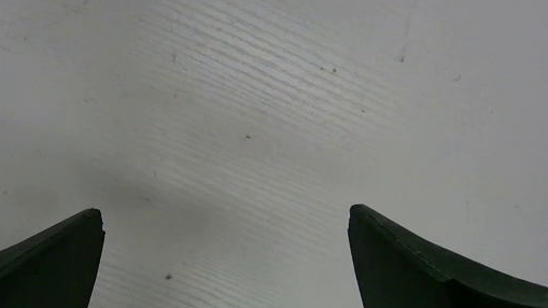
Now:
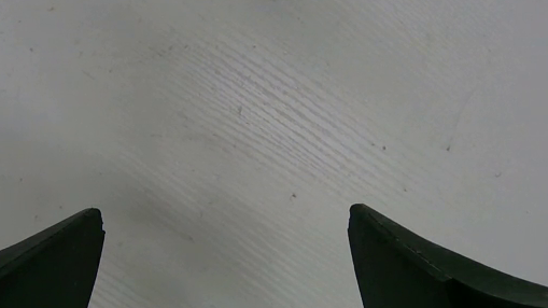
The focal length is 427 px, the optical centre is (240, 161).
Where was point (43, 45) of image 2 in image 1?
out of view
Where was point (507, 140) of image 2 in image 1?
[463, 40]
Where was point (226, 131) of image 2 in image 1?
[163, 82]
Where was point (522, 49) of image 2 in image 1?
out of view
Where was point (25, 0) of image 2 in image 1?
out of view
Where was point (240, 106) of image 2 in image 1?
[173, 52]
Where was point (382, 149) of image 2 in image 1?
[333, 71]
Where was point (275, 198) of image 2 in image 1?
[228, 143]
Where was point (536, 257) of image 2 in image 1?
[507, 156]
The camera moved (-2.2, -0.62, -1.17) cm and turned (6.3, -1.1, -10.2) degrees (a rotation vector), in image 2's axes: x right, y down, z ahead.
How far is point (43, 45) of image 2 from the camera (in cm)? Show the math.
In image 1: out of view, so can't triangulate
Depth ≈ 22.3 cm
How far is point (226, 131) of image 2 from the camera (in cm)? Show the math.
In image 1: (163, 82)
Lens distortion: small
Corrected for the turn = (163, 82) rotated by (-6.3, 1.1, 10.2) degrees = (183, 118)
Shift in x = 183 − 226 = -43 px
Pixels from centre = 183 − 240 = -57 px
Depth = (focal length × move right − pixels from centre × move ahead) / shift = (427 × (-2.2) − (-57) × (-1.17)) / (-43) = (-939.4 − 66.69) / (-43) = -1006.09 / (-43) = 23.4 cm
